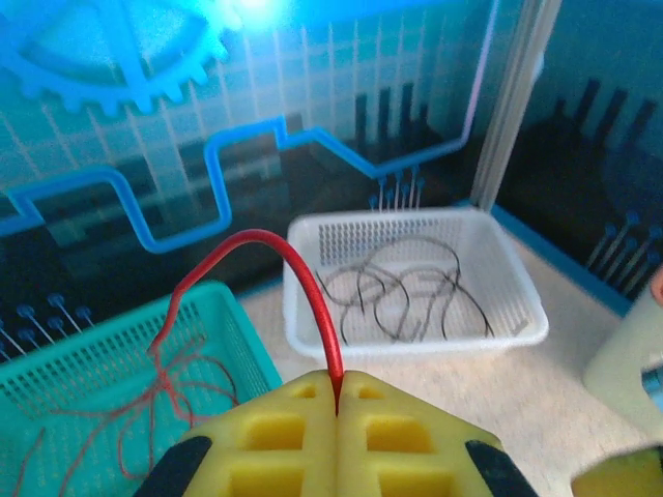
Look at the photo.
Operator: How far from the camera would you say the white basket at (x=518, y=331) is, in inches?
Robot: The white basket at (x=518, y=331) sits about 21.9 in away.
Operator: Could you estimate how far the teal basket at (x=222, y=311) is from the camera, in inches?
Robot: I'd say 22.9 in.
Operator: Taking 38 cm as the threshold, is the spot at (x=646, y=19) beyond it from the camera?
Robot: yes
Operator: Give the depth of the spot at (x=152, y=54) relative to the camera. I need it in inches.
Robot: Roughly 16.9 in from the viewpoint.
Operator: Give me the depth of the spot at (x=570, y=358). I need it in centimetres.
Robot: Somewhere near 60.3 cm.
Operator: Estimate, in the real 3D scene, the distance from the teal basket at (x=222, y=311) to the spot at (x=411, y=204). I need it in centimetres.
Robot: About 43.3 cm.
